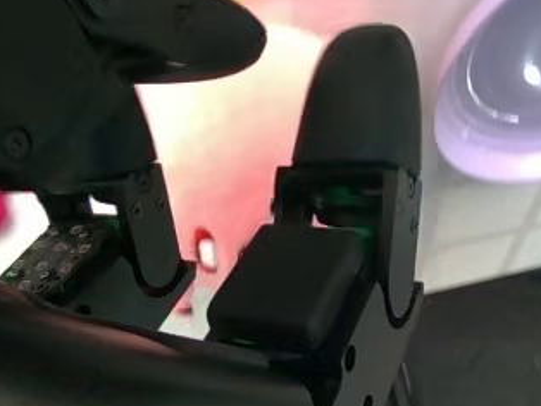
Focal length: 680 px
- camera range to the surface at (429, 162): 41 centimeters
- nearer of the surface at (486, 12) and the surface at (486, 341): The surface at (486, 12)
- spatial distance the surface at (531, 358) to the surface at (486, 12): 72 centimeters
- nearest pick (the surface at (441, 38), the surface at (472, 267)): The surface at (441, 38)
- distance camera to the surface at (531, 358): 89 centimeters
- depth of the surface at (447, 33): 32 centimeters
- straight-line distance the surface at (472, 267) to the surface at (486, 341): 38 centimeters
